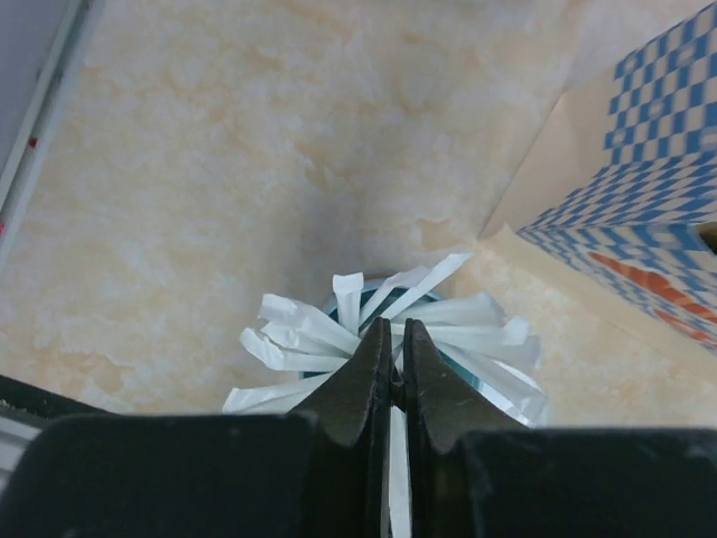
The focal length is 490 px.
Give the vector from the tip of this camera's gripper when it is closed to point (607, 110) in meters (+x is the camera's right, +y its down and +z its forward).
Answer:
(0.161, -0.130, 0.173)

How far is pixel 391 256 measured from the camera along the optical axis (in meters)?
0.423

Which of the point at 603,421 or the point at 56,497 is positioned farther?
the point at 603,421

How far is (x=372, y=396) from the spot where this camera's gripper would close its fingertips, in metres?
0.062

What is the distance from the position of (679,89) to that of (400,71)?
230 mm

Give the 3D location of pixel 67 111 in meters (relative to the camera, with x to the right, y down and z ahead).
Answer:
(-0.239, -0.130, 0.417)

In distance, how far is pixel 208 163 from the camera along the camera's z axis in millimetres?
418

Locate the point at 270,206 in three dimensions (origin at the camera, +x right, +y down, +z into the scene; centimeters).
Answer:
(-7.4, -5.3, 42.1)

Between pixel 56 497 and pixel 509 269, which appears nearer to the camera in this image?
pixel 56 497

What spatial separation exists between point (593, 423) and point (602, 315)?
3.98 inches

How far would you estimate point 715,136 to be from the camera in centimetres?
21.7

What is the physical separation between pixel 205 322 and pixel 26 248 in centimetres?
15.7

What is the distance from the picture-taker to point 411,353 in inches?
4.40

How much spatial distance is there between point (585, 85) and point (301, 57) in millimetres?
235

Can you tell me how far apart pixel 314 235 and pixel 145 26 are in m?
0.221

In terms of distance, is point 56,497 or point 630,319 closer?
point 56,497

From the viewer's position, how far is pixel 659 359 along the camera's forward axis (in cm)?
42.9

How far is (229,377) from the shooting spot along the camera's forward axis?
16.81 inches

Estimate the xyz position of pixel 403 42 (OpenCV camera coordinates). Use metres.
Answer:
(0.040, -0.196, 0.415)

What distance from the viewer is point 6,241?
16.76 inches

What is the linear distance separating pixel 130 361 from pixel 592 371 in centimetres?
40.8

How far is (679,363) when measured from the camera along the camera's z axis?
430mm

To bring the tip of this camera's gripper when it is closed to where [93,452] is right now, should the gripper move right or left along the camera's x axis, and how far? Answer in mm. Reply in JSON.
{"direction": "left", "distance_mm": 30}

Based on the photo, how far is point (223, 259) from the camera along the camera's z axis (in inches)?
16.62

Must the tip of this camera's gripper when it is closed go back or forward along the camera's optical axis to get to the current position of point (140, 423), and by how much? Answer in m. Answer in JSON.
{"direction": "back", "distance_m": 0.114}
